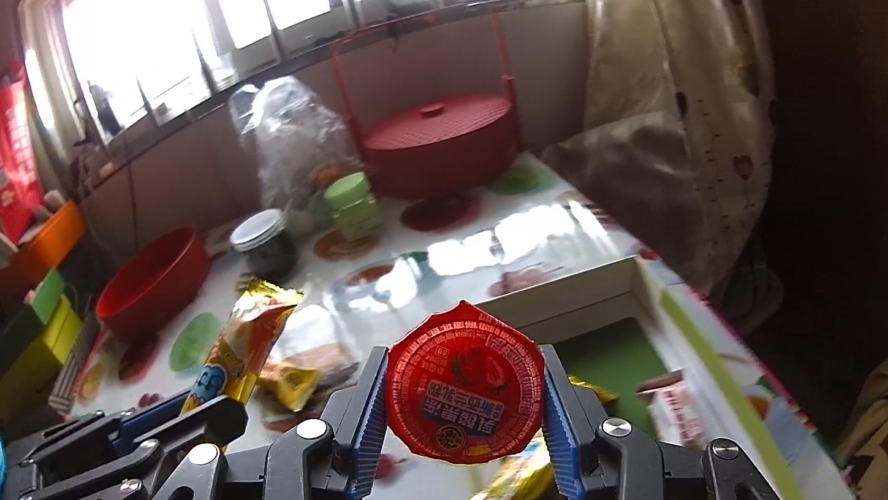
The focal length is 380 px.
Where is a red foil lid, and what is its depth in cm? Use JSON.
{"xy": [462, 378], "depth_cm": 10.0}
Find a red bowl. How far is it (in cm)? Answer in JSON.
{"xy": [162, 278], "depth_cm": 37.3}
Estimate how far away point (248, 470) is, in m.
0.065
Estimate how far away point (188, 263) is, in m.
0.418
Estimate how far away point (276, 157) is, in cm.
43.4
